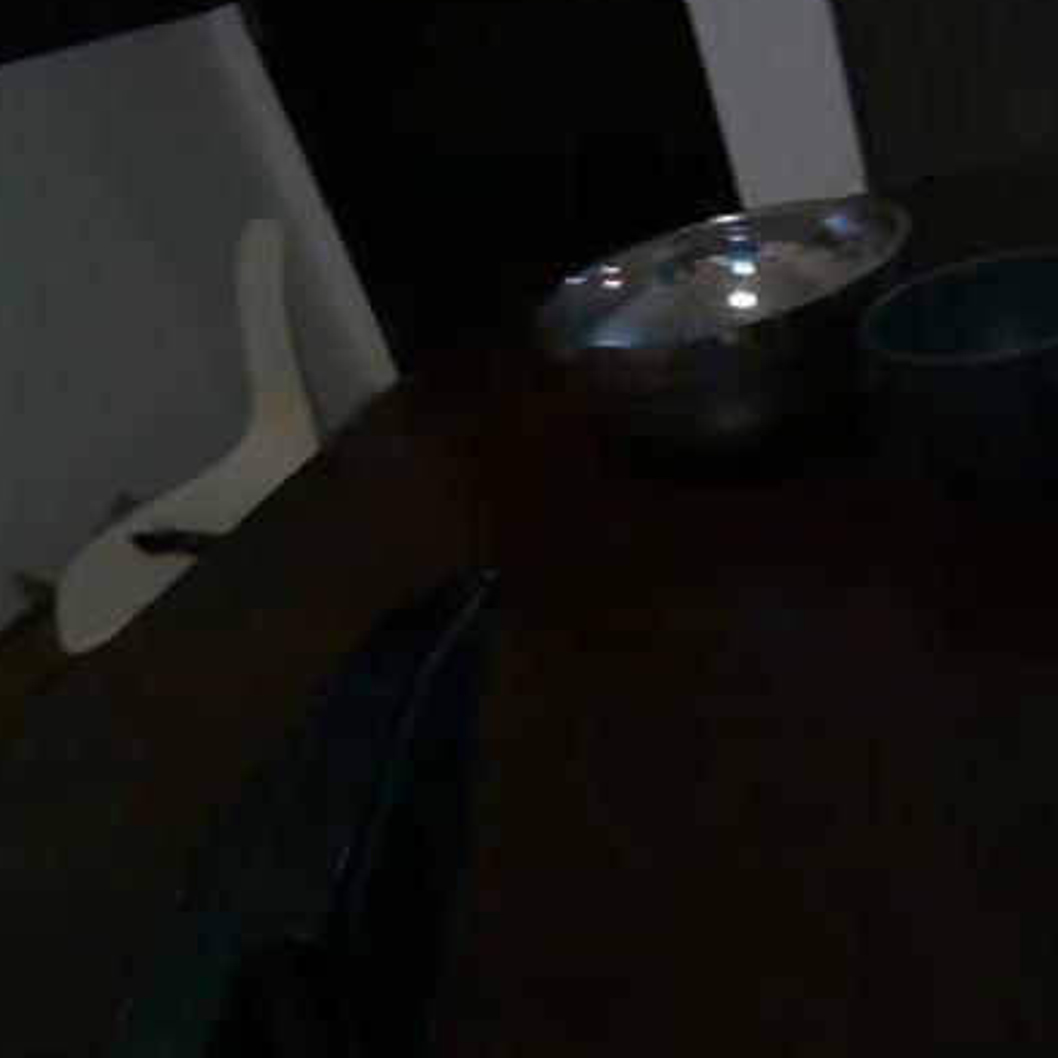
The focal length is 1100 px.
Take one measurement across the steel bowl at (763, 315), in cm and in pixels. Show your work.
Actual span ≈ 12.7 cm
Opposite edges: (574, 379), (880, 277)
Span in the image = sqrt((880 - 574)^2 + (379 - 277)^2) = 323 px
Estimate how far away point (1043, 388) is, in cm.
32.7
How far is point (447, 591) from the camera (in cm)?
9.9
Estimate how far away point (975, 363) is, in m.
0.326
